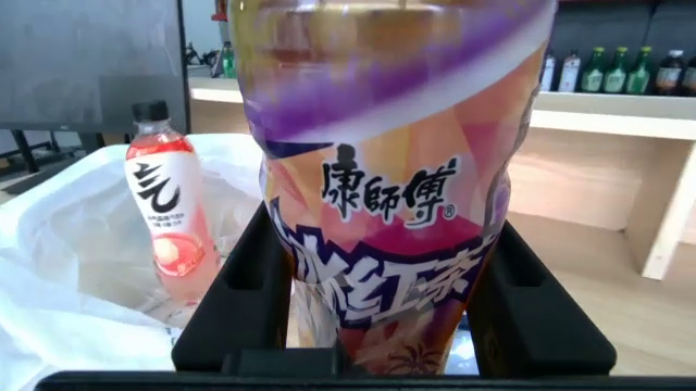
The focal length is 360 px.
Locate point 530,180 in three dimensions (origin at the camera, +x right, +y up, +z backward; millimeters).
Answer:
(260, 18, -505)

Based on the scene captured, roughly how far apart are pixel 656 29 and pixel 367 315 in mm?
1835

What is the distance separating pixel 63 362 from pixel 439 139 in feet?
1.153

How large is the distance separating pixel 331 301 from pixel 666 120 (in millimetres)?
402

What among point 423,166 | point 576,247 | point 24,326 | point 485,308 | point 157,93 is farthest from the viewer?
point 157,93

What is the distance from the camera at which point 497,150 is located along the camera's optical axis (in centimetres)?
6.6

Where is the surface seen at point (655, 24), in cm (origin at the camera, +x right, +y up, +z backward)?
(116.2, 64.0, -133.7)

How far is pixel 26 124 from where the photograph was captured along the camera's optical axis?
0.669 meters

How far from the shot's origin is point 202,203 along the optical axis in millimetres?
354

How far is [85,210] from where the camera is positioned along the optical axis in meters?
0.369

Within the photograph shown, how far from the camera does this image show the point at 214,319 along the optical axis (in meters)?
0.072

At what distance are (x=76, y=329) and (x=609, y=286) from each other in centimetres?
51.4

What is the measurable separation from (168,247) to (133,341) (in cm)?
8.7

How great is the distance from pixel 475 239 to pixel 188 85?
2.092 ft

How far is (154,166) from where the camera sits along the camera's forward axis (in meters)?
0.313

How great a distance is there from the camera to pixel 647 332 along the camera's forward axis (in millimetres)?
321

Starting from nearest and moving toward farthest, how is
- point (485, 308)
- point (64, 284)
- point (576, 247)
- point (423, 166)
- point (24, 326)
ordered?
point (423, 166) → point (485, 308) → point (24, 326) → point (64, 284) → point (576, 247)

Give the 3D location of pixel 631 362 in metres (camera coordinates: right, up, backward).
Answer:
(0.237, -0.141, -0.294)

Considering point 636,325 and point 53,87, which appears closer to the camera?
point 636,325

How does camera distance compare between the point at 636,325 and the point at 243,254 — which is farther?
the point at 636,325

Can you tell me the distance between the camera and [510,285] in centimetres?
8.2

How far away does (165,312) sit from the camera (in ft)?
1.196

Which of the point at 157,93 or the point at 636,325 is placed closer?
the point at 636,325
